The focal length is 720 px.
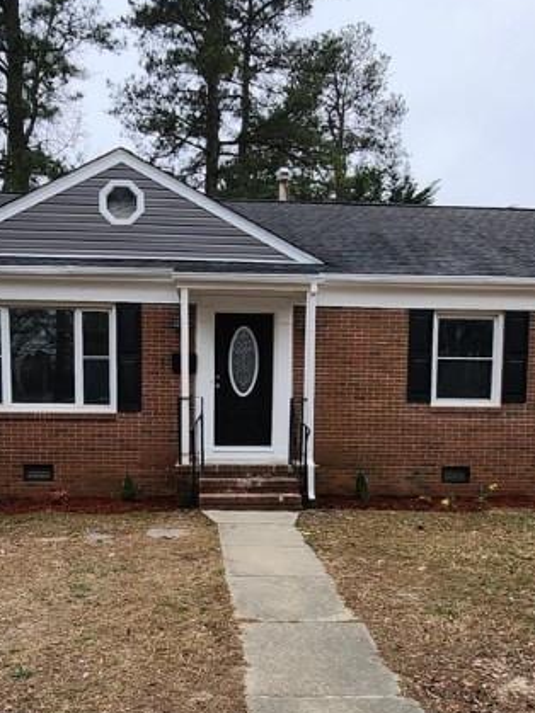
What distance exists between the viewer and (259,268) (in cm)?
944

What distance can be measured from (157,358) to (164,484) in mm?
1701

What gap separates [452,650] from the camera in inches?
178

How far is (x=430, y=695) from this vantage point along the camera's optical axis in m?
3.91

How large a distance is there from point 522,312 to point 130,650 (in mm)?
7274

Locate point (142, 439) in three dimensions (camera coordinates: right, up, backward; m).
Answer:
(-1.65, -1.12, -9.87)

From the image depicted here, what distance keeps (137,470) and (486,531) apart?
183 inches

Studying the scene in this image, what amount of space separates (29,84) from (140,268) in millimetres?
12449

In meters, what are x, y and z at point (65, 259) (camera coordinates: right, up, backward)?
(-2.58, 1.26, -9.64)

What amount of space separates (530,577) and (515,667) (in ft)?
6.72

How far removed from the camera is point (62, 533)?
8.02 metres

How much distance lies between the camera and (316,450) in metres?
9.96

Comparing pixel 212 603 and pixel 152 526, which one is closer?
pixel 212 603

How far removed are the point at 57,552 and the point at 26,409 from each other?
314 cm

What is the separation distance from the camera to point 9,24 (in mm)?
19162

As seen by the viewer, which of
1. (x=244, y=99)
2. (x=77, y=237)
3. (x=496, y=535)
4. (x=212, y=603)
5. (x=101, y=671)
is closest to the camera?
(x=101, y=671)

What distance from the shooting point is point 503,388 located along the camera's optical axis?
32.5 ft

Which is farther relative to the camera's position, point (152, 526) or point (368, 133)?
point (368, 133)

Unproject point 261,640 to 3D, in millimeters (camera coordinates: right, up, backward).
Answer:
(-29, -1864, -4746)

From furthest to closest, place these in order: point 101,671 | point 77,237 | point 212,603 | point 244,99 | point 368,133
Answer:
point 368,133, point 244,99, point 77,237, point 212,603, point 101,671

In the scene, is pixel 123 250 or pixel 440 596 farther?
pixel 123 250

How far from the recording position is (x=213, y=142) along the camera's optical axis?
20.3 m

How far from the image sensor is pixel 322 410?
993cm
